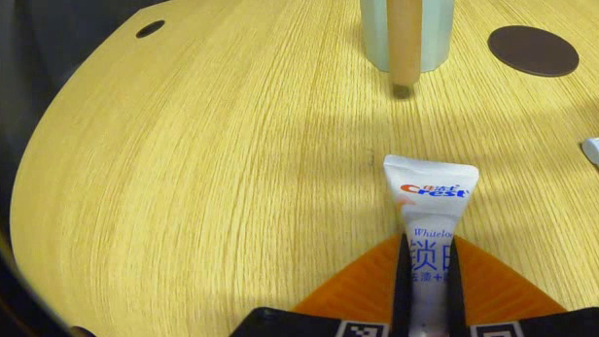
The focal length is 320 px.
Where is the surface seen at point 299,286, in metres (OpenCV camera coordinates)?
(-0.005, 0.073, 0.161)

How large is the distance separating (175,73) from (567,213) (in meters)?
0.389

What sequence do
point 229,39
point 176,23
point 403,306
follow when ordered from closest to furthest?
point 403,306 < point 229,39 < point 176,23

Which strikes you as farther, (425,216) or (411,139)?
(411,139)

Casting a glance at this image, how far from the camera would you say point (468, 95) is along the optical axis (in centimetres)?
19.8

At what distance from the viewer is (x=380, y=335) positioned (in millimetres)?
77

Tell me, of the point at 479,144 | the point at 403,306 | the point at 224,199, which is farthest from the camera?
the point at 224,199

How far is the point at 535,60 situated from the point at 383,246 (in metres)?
0.224

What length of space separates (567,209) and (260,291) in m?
0.184

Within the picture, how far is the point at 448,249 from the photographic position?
126 mm

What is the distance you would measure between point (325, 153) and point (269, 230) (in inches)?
2.66

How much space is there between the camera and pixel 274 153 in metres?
0.218

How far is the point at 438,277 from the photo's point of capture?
0.388 ft

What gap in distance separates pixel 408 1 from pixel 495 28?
0.177 m

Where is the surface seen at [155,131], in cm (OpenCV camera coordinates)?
(-14.1, -2.9, 27.4)

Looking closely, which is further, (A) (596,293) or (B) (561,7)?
(B) (561,7)

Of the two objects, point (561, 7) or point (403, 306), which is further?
point (561, 7)

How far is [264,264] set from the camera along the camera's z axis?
0.572 ft

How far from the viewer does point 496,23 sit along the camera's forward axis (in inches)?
9.48

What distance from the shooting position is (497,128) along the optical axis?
17.5cm

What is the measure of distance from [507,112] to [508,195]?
77mm

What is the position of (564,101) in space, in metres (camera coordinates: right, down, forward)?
(0.196, -0.051, 0.165)

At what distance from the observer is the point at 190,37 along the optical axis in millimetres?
382
